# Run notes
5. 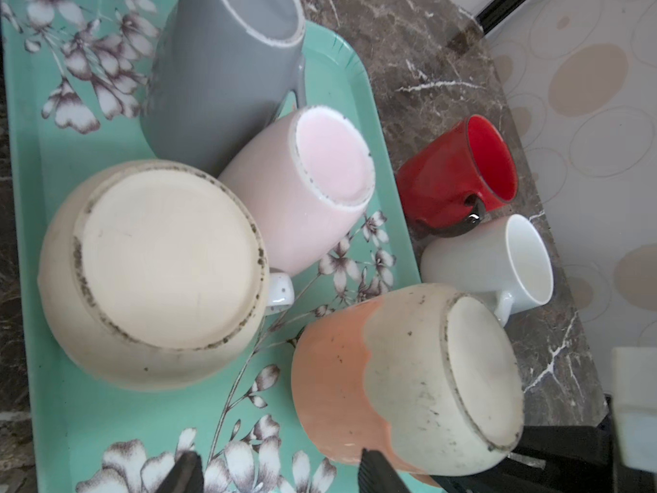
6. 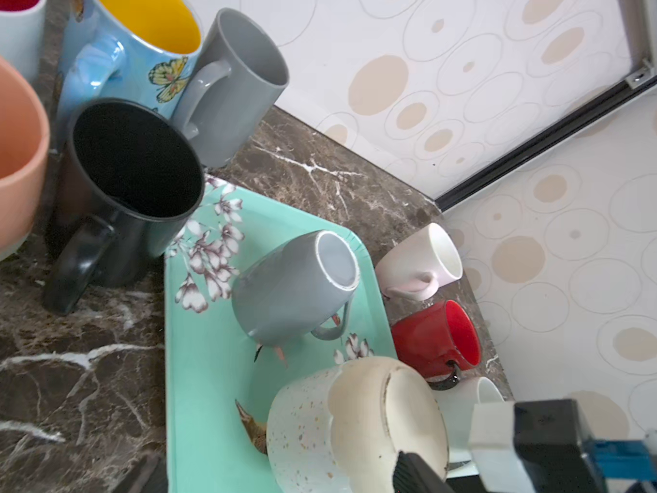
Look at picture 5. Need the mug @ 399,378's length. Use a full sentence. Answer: The longest visible dimension of the mug @ 399,378 is 11.8 centimeters.
